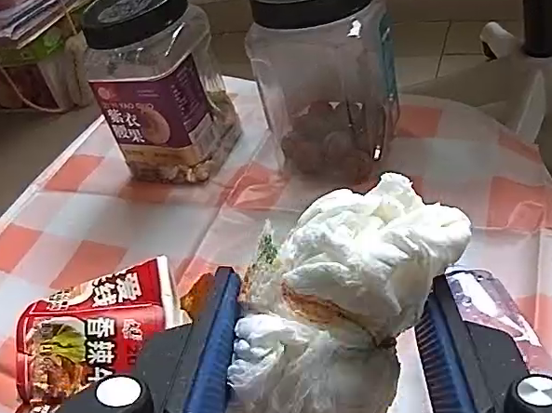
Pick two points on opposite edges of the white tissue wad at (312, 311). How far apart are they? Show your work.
True size ≈ 3.3 cm
Opposite edges: (246, 280), (395, 351)
Size in the image = √((395 − 246)² + (351 − 280)²) = 165 px
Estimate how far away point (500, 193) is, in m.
0.416
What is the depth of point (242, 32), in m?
1.444
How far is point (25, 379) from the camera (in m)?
0.236
